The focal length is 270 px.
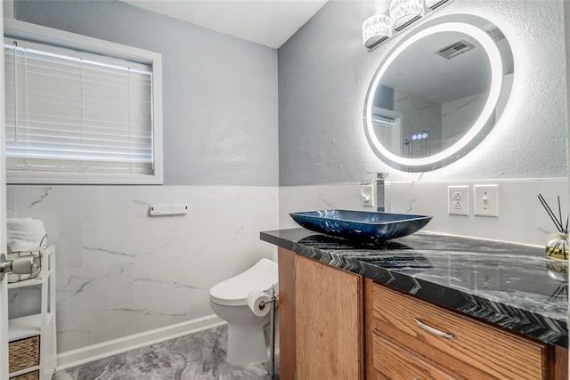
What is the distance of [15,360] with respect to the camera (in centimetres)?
127

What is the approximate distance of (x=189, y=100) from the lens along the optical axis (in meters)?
2.02

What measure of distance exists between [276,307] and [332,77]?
1509 mm

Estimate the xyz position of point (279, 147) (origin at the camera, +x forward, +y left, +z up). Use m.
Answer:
(2.39, 0.05, 0.38)

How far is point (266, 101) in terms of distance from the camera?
2352 mm

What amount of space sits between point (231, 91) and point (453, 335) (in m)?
2.12

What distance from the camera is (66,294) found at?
164cm

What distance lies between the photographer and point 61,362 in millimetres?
1610

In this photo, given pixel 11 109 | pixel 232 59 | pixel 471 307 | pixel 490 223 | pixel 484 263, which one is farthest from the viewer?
pixel 232 59

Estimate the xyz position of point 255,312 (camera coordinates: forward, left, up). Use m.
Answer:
(1.45, 0.16, -0.67)

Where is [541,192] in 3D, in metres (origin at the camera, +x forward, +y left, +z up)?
(0.89, -0.85, -0.01)

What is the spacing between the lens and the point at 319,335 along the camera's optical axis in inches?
39.1

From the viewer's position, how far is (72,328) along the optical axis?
1654 millimetres

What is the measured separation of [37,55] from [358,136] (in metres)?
1.99

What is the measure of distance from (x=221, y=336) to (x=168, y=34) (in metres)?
2.24

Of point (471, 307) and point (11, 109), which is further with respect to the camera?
point (11, 109)

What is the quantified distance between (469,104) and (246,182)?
1.61m

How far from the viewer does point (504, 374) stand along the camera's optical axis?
492mm

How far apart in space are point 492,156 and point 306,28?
1616 millimetres

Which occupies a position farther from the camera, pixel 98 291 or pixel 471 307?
pixel 98 291

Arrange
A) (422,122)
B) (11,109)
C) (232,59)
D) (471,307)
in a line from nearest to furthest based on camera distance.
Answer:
(471,307), (422,122), (11,109), (232,59)

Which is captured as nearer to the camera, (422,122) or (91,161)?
(422,122)

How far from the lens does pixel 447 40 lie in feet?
3.88
